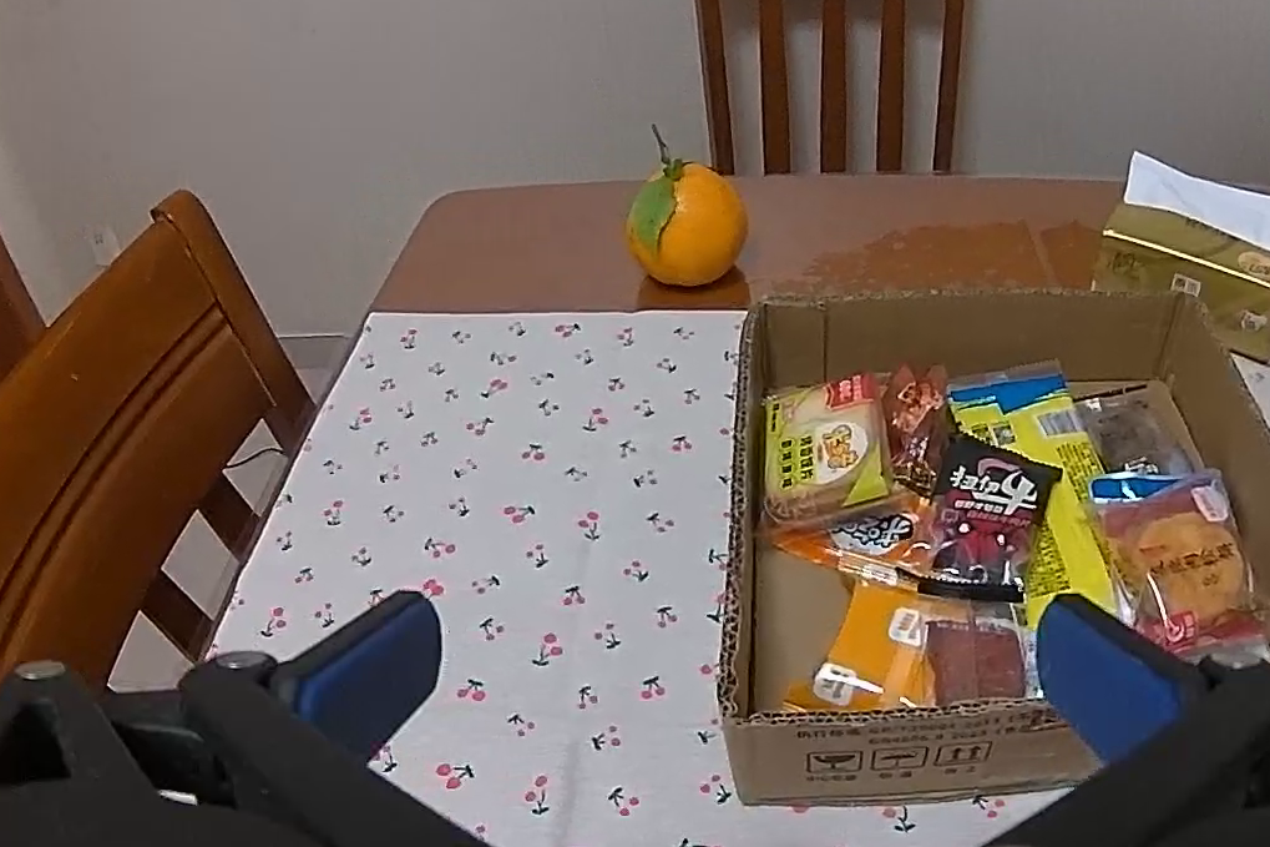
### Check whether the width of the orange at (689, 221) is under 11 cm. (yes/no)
Yes.

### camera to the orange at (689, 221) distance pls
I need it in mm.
It's about 581 mm away.

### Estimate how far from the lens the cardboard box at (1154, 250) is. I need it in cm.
Somewhere near 53.8 cm.

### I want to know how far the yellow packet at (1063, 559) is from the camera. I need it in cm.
I'd estimate 40.0 cm.

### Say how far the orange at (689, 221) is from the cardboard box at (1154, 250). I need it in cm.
Straight line: 29.5 cm.

